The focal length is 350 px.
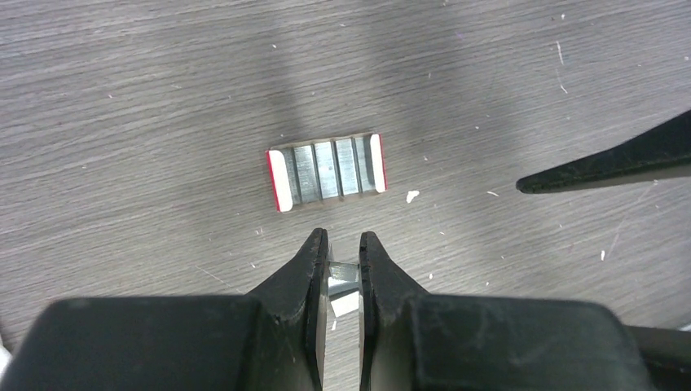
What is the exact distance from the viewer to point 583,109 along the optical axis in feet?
0.880

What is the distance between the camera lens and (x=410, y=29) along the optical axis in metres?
0.228

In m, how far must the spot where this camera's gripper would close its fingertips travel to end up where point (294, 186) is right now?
0.085

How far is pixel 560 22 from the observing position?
0.252m

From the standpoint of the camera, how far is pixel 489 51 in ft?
0.797

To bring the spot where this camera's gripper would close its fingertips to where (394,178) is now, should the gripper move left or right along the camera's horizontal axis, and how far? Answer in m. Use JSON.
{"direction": "right", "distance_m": 0.036}

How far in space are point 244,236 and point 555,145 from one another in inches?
9.36

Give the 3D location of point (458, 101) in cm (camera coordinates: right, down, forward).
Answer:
(7.8, -6.7, 24.3)

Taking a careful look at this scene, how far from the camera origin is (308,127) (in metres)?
0.223

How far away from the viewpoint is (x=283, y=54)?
21.3cm

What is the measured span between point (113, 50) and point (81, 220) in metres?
0.098

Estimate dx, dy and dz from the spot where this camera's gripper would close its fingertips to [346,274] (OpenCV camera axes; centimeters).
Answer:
(0.3, 3.4, 8.9)

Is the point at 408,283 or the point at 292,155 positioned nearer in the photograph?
the point at 408,283

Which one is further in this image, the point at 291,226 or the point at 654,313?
the point at 654,313

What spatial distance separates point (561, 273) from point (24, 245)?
0.373 m

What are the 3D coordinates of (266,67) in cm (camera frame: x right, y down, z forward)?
(-4.7, -7.9, 21.1)

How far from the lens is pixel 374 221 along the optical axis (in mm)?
243

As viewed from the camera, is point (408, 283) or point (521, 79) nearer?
point (408, 283)

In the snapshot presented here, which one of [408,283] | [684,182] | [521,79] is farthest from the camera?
[684,182]

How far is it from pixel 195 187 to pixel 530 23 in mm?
253

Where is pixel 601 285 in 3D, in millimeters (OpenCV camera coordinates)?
(221, 76, 301)

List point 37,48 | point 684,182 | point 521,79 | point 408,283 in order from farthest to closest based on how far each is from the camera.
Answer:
point 684,182 > point 521,79 > point 37,48 > point 408,283

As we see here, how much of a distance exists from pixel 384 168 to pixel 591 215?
0.612ft

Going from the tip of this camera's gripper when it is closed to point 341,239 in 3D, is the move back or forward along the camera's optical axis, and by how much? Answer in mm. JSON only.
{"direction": "forward", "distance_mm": 90}

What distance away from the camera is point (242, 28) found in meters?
0.205

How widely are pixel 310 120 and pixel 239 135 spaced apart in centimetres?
4.4

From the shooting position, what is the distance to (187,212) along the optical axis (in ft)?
0.702
